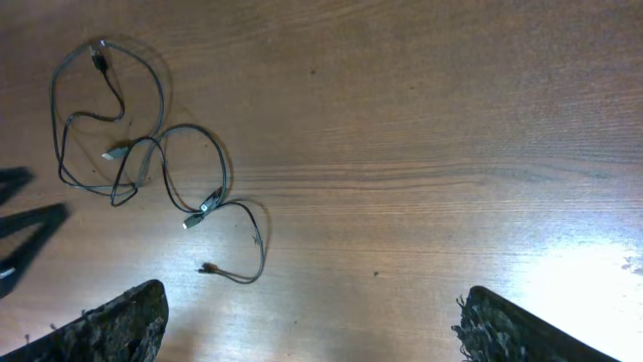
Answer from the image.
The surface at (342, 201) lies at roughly 363 mm from the camera.
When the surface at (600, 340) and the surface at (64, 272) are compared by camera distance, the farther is the surface at (64, 272).
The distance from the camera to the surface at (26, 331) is 679 mm.
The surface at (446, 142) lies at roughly 312 mm from the camera.
